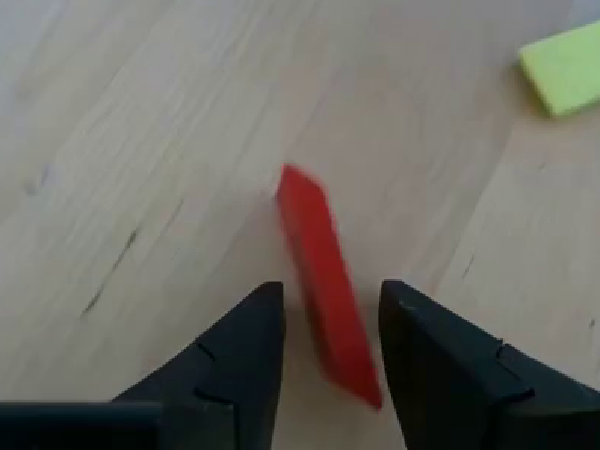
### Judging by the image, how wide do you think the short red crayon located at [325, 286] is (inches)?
0.4 in.

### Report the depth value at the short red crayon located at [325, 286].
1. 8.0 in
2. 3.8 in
2. 3.8 in

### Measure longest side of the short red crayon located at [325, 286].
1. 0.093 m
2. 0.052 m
2. 0.052 m

